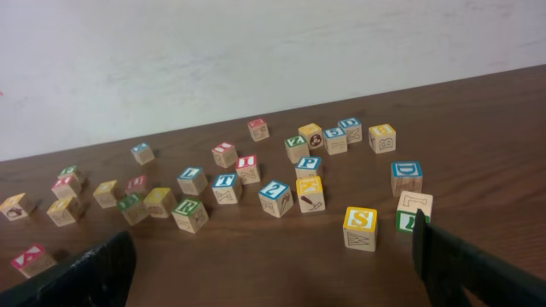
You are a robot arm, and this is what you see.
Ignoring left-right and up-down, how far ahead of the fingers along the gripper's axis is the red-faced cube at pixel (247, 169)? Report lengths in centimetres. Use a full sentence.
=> Measured along the approach axis, the fingertips are short of the red-faced cube at pixel (247, 169) by 28.4 centimetres.
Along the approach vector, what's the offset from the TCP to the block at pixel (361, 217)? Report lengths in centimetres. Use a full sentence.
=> Looking down the gripper's axis, the fingertips are behind the block at pixel (361, 217) by 15.5 centimetres.
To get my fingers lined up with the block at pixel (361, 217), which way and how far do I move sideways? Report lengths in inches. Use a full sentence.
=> The lateral move that lines the hand up with the block at pixel (361, 217) is 3.6 inches right.
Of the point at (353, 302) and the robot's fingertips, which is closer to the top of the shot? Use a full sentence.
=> The robot's fingertips are nearer the top of the shot than the point at (353, 302).
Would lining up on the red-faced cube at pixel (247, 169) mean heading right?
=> No
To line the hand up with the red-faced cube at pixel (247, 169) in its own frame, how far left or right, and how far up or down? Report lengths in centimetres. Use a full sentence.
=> It's 3.5 centimetres left and 11.8 centimetres down in the gripper's frame.
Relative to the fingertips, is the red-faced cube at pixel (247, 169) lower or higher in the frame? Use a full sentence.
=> In the frame, the red-faced cube at pixel (247, 169) appears higher than the fingertips.
